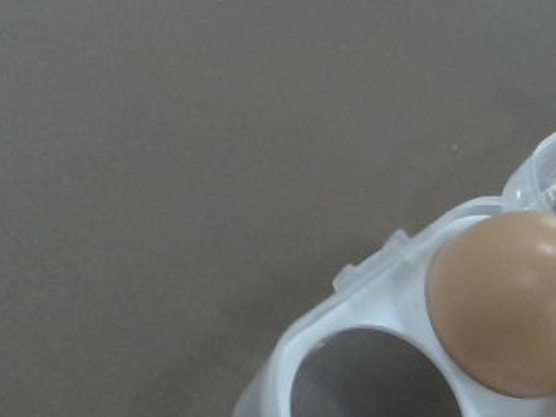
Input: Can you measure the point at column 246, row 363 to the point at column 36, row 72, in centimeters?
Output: Roughly 10.2 cm.
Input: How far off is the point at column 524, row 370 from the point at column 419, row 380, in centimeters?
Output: Around 4.2 cm.
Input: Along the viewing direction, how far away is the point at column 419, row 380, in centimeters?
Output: 21.2 cm, roughly.
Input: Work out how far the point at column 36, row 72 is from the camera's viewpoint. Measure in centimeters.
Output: The depth is 22.3 cm.
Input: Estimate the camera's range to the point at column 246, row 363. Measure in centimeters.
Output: It's about 20.0 cm away.
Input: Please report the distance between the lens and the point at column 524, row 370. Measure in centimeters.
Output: 17.5 cm, roughly.
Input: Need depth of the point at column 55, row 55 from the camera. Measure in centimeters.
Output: It's about 22.8 cm away.
